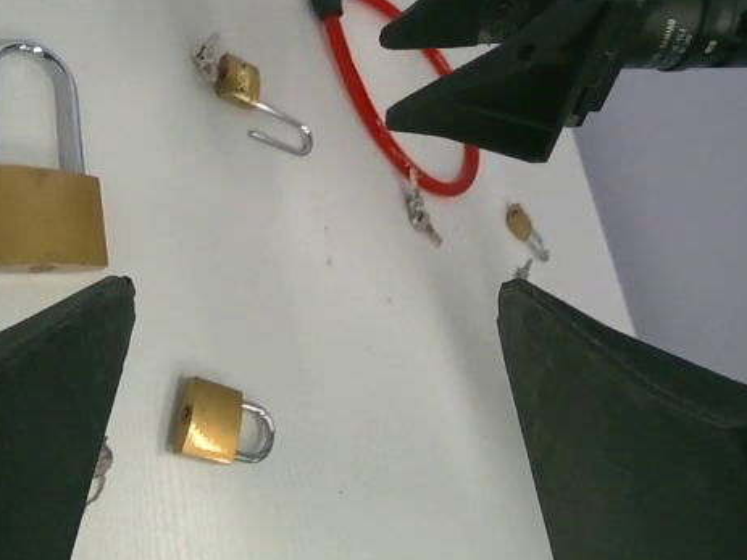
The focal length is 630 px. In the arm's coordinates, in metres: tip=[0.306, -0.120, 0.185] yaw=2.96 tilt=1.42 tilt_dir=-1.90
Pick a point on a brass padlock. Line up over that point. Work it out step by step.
Brass padlock: pixel (207, 430)
Where the gripper would land: (20, 397)
Gap right in the picture ≈ 0.085 m
Gap up in the picture ≈ -0.005 m
Picture right, in the arm's axes = (cos(yaw), sin(yaw)) = (cos(2.96), sin(2.96)) = (-0.984, 0.181)
Picture up, in the arm's axes = (-sin(yaw), cos(yaw)) = (-0.181, -0.984)
Move = gap right · picture right + gap up · picture up = 0.085 · (-0.984, 0.181) + (-0.005) · (-0.181, -0.984) = (-0.083, 0.020) m
New position = tip + move = (0.306, -0.120) + (-0.083, 0.020) = (0.223, -0.100) m
Length of the move = √((-0.083)² + 0.020²) = 0.085 m
Lined up to begin with (within 0.02 m)? 0.085 ≥ 0.02, so no
